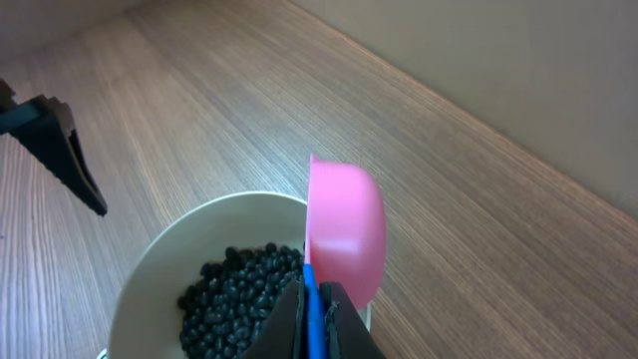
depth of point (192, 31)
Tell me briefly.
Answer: The depth is 61.0 cm.
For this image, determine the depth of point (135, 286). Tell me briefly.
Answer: Approximately 22.4 cm.
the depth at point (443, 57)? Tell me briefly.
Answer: I'd estimate 39.5 cm.
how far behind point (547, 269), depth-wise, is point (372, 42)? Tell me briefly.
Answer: It's 20.6 cm farther away.
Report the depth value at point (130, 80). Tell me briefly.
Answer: Looks like 54.4 cm.
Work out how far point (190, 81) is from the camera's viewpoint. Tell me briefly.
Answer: The camera is 51.9 cm from point (190, 81).
